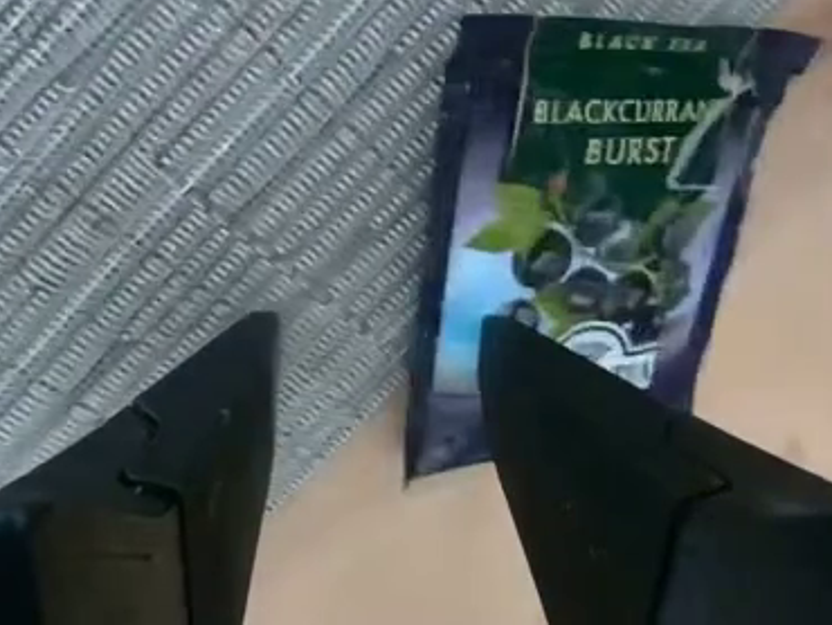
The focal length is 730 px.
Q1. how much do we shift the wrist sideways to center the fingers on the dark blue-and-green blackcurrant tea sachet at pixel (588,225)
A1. right by 30 mm

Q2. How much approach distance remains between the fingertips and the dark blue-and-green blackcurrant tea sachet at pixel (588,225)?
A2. 7 mm

